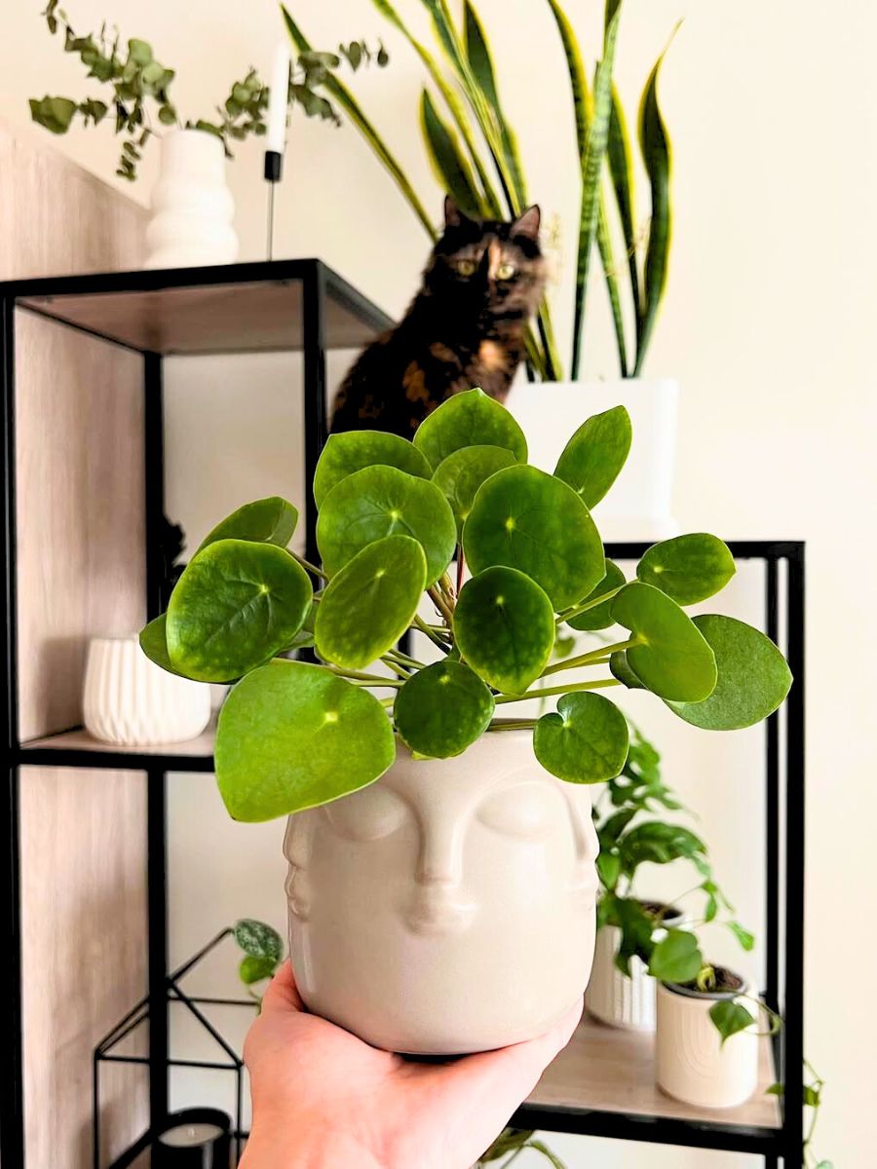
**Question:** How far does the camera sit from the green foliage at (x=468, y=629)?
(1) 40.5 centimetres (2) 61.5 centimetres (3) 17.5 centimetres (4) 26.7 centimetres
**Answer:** (2)

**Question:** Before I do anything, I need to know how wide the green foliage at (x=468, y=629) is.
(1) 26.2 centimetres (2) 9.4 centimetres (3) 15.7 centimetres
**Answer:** (1)

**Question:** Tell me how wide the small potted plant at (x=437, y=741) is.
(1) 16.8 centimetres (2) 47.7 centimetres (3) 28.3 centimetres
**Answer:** (3)

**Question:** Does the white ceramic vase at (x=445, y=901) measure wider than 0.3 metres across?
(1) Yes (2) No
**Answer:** (2)

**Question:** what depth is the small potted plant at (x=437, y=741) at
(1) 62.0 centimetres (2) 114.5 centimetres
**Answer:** (1)

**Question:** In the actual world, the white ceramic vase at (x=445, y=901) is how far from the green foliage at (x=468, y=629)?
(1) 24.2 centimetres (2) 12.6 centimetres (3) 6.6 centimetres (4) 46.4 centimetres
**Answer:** (2)

